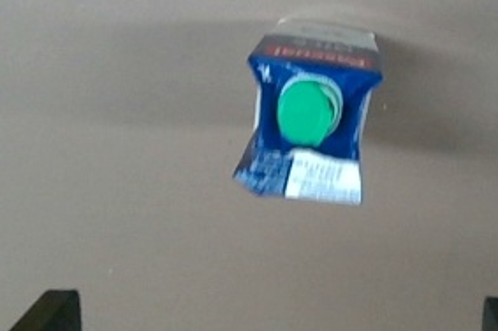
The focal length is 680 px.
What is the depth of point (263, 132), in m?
0.355
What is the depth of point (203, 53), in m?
0.548
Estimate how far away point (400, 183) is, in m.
0.562
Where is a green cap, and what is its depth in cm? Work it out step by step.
Position in the image: (310, 104)
Edges: (308, 78), (308, 145)
Size in pixels = 145 - 78 = 67 px
True size ≈ 3.4 cm
Distance = focal length × true size / size in pixels = 680 × 3.4 / 67 = 34.5 cm
